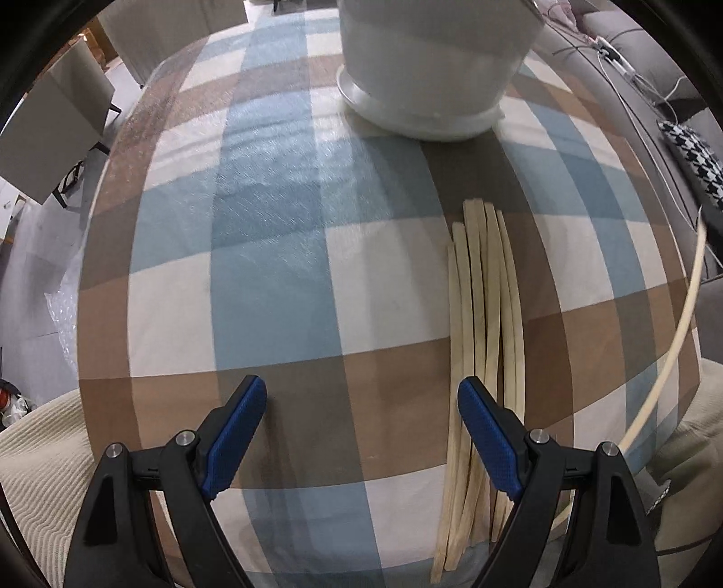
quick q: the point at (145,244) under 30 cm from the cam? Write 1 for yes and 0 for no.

1

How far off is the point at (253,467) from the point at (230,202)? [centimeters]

~13.8 cm

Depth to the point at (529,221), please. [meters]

~0.140 m

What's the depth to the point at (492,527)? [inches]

~4.1 in

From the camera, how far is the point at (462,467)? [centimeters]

~11.3 cm

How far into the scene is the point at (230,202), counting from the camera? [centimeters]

~13.4 cm

